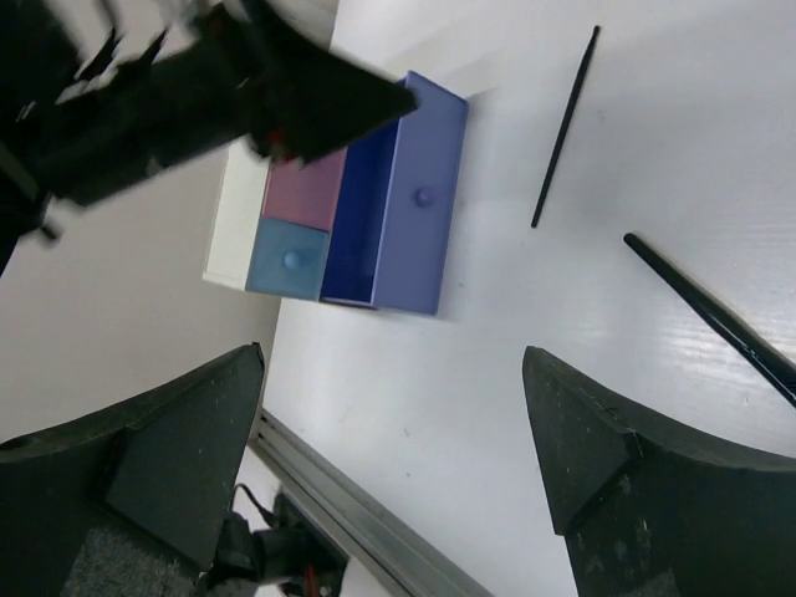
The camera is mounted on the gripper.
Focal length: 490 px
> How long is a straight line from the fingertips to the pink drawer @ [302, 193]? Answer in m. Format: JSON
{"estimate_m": 0.388}
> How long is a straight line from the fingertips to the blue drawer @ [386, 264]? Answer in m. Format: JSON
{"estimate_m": 0.307}
